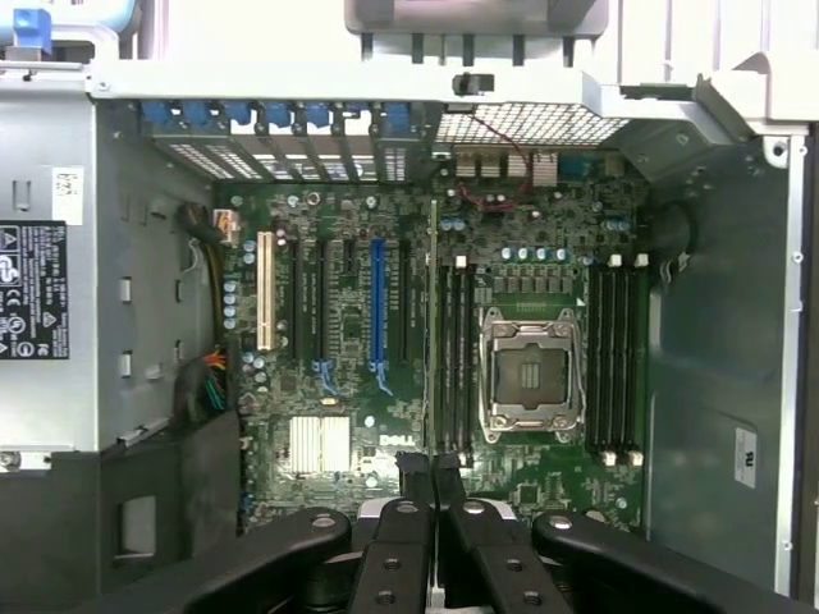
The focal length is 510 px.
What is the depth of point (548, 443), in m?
0.385
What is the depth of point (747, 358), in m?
0.266
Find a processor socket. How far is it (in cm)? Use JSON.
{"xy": [530, 393], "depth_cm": 38.0}
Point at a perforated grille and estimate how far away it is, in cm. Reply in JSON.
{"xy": [530, 124], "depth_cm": 30.1}
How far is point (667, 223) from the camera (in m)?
0.356
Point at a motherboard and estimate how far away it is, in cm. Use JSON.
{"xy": [462, 316], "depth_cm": 37.9}
